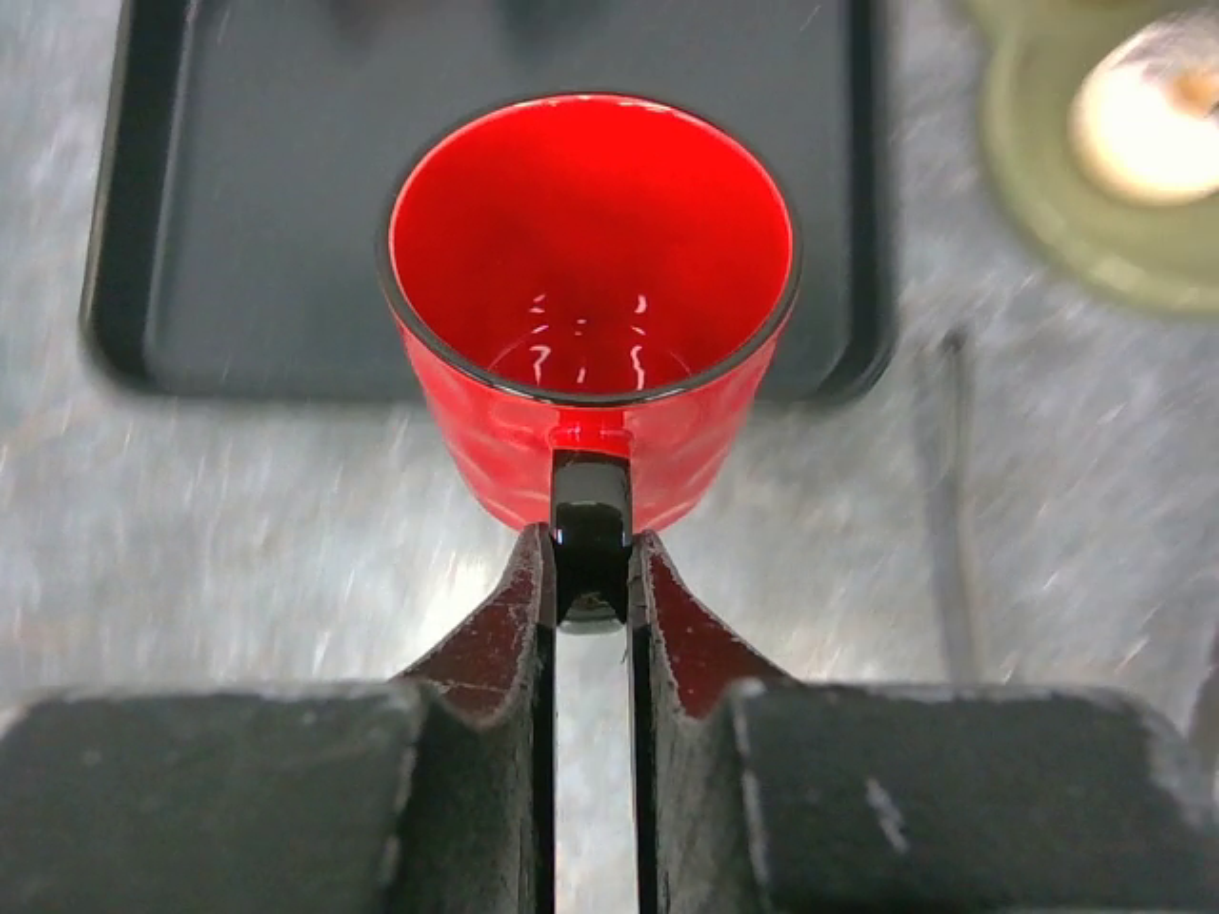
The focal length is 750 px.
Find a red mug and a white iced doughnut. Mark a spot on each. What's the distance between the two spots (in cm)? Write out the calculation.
Red mug: at (591, 252), depth ≈ 19.2 cm
White iced doughnut: at (1145, 122), depth ≈ 27.9 cm
Gap in the image plane ≈ 22.1 cm
Depth gap = 27.9 − 19.2 = 8.7 cm
Straight-line distance = √(gap in the image plane² + depth gap²) = √(22.1² + 8.7²) = 23.8 cm
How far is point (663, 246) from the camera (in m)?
0.186
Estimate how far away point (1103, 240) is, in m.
0.295
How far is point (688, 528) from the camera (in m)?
0.305
